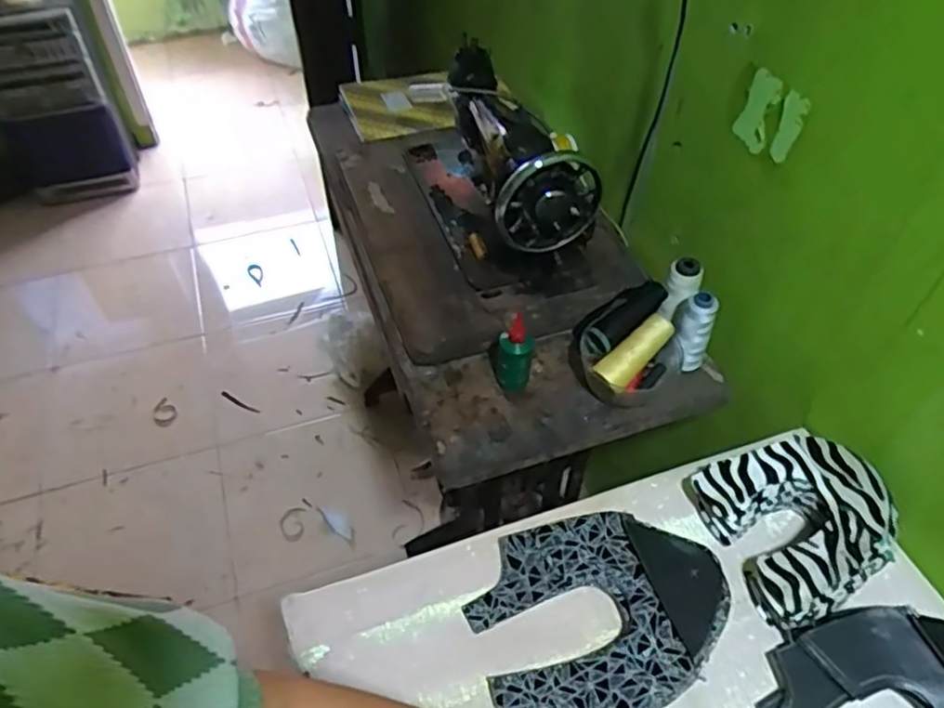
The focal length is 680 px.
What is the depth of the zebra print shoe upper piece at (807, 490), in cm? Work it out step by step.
Edge pixels: (738, 454), (837, 609)
Actual size ≈ 19.0 cm
Size in pixels = sqrt((837 - 738)^2 + (609 - 454)^2) = 184 px
Depth = focal length * actual size / size in pixels = 680 * 19.0 / 184 = 70.2 cm
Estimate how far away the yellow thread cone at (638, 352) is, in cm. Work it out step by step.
Edge pixels: (668, 319), (605, 382)
Actual size ≈ 10.9 cm
Size in pixels = sqrt((668 - 605)^2 + (382 - 319)^2) = 89 px
Depth = focal length * actual size / size in pixels = 680 * 10.9 / 89 = 83.3 cm
